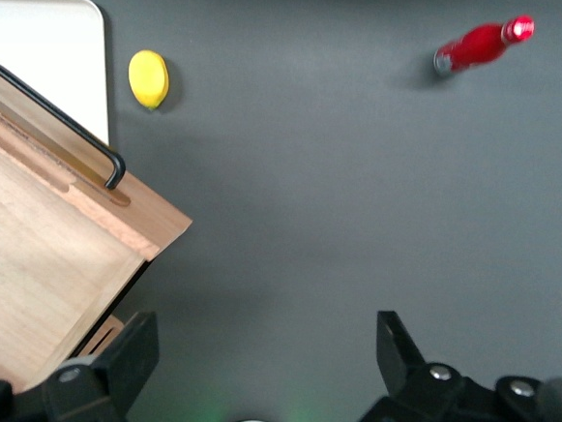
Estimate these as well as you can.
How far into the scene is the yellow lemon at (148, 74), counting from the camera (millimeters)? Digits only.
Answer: 551
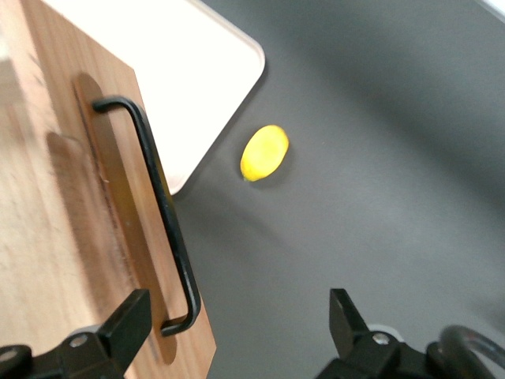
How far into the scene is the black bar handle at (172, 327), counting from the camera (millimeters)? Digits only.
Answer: 200
